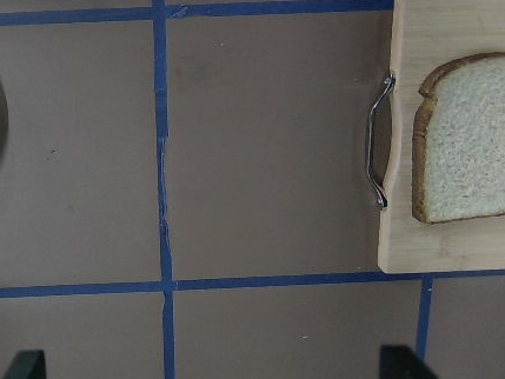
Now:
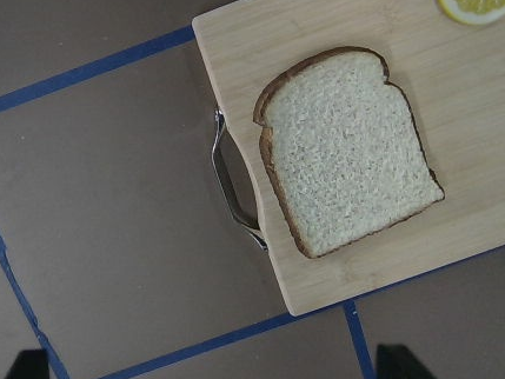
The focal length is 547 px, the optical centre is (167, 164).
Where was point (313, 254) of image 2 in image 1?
[429, 219]
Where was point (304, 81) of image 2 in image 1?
[475, 70]
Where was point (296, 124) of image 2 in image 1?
[456, 103]
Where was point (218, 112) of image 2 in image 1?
[389, 76]
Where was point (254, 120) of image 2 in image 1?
[421, 90]
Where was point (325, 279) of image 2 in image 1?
[423, 248]
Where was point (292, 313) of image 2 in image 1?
[384, 270]
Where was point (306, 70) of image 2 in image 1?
[481, 61]
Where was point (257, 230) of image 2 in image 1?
[381, 188]
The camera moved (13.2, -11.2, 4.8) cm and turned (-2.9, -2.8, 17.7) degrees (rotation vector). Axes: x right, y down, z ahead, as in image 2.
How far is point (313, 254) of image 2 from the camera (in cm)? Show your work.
In image 1: (429, 219)
Lens distortion: small
With the camera's turn undone = (429, 219) rotated by (2.9, 2.8, -17.7) degrees = (462, 104)
Shift in y = 104 - 254 = -150 px
Pixels from centre = 104 - 164 = -60 px
Depth = (focal length × move down - pixels from centre × move ahead) / shift = (547 × (-11.2) - (-60) × 4.8) / (-150) = (-6126.4 - (-288)) / (-150) = -5838.4 / (-150) = 38.9 cm
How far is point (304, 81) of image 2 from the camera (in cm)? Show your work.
In image 1: (475, 70)
Lens distortion: small
With the camera's turn undone = (475, 70) rotated by (2.9, 2.8, -17.7) degrees = (466, -59)
Shift in x = 466 - 304 = 162 px
Pixels from centre = 466 - 167 = 299 px
Depth = (focal length × move right - pixels from centre × move ahead) / shift = (547 × 13.2 - 299 × 4.8) / 162 = (7220.4 - 1435.2) / 162 = 5785.2 / 162 = 35.7 cm
